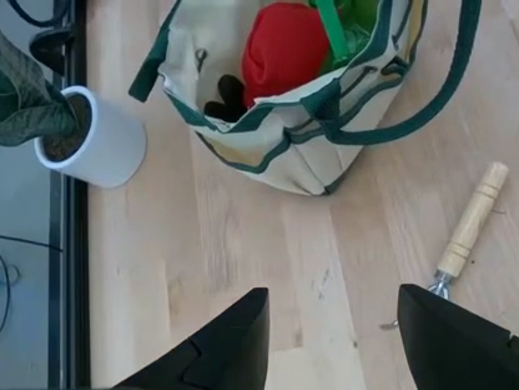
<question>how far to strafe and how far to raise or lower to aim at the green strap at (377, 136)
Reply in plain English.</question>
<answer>To point right at the green strap at (377, 136), I need to shift 2 in right and 1 in up.</answer>
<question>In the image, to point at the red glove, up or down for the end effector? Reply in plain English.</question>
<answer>In the wrist camera image, pointing straight at the red glove requires the gripper to move up.</answer>
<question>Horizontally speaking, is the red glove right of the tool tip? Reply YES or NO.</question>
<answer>NO</answer>
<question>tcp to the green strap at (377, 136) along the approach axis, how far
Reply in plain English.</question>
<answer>Along where the gripper points, the separation between its tips and the green strap at (377, 136) is 7 in.</answer>
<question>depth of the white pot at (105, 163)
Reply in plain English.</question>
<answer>The camera sees the white pot at a depth of 17 in.</answer>
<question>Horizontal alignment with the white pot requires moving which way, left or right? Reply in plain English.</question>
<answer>Measured against the claw, the white pot lies left.</answer>
